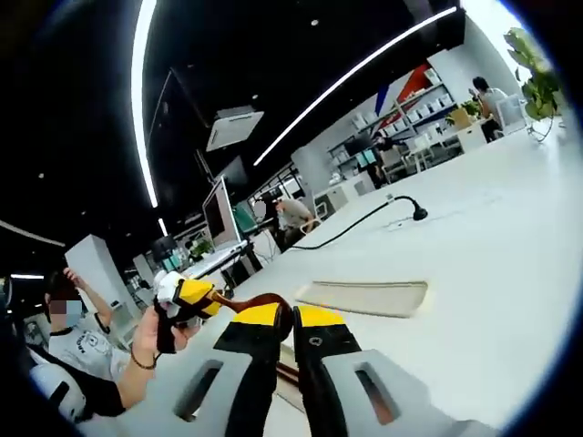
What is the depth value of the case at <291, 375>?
It's 157 millimeters away.

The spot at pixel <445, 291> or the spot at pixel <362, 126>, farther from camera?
The spot at pixel <362, 126> is the more distant one.

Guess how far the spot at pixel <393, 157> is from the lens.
About 3700 millimeters from the camera.

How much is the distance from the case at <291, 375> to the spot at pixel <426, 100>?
Best guess: 4981 millimeters.

